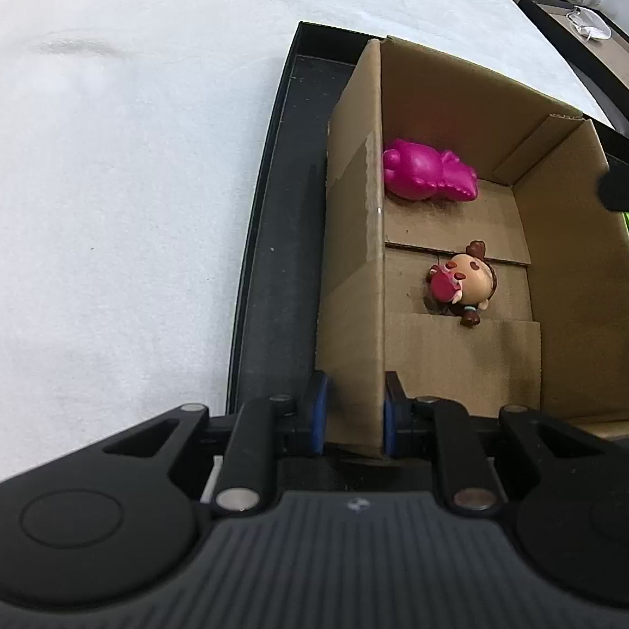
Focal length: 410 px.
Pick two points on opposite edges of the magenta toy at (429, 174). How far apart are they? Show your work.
Physical span ≈ 3.2 cm
Edges: (424, 199), (436, 149)
Apparent span = √((436 - 424)² + (199 - 149)²) = 51 px
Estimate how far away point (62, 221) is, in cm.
20.2
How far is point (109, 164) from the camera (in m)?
0.22
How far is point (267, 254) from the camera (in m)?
0.23
